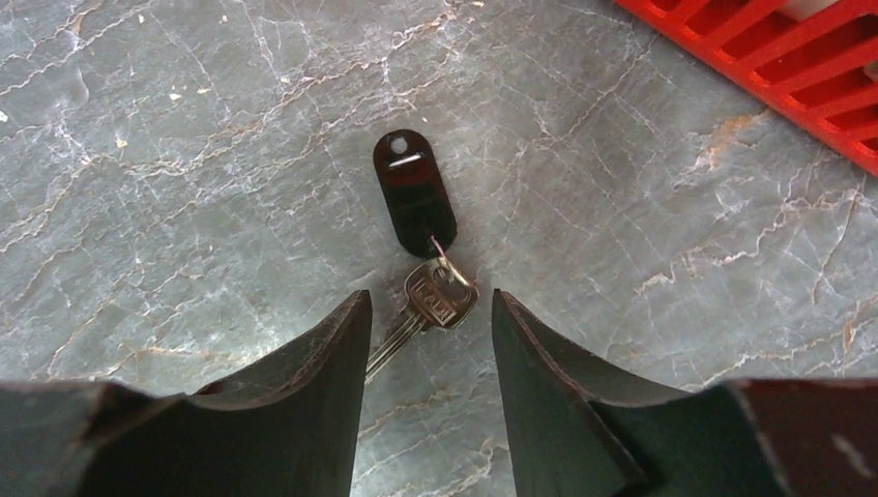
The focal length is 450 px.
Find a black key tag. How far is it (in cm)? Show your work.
Position in the image: (410, 178)
Edges: (394, 132), (435, 256)
Apparent size = sqrt((435 - 394)^2 + (256 - 132)^2) = 131 px
Actual size ≈ 4.8 cm
Distance from the camera = focal length * actual size / apparent size = 450 * 4.8 / 131 = 16.5 cm
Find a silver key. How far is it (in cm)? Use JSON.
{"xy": [440, 290], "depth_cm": 15.9}
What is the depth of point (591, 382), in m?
0.075
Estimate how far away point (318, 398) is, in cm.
7.9
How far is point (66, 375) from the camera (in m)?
0.154
